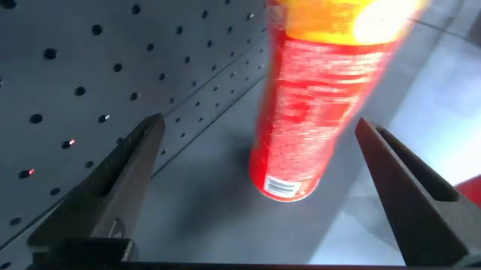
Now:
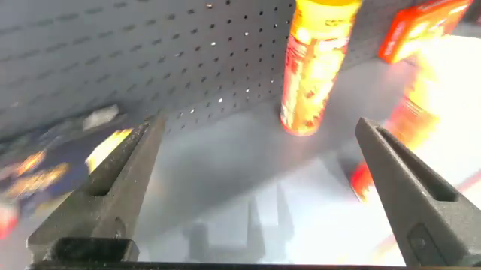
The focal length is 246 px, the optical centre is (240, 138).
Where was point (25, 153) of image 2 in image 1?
out of view
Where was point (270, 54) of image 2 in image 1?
[208, 29]
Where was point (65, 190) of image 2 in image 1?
out of view
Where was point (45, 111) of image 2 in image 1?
out of view
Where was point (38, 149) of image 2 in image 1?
out of view
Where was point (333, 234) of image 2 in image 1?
out of view
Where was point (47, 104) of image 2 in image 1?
out of view
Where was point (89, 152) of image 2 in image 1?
out of view
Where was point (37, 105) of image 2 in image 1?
out of view
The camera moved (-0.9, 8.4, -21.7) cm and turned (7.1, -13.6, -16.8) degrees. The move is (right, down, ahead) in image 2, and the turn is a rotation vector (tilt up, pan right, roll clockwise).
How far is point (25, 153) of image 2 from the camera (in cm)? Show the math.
Same point in image 1: out of view, so can't triangulate
Depth ≈ 27.7 cm
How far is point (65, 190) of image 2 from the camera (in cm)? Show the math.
Same point in image 1: out of view, so can't triangulate
Depth ≈ 33.8 cm
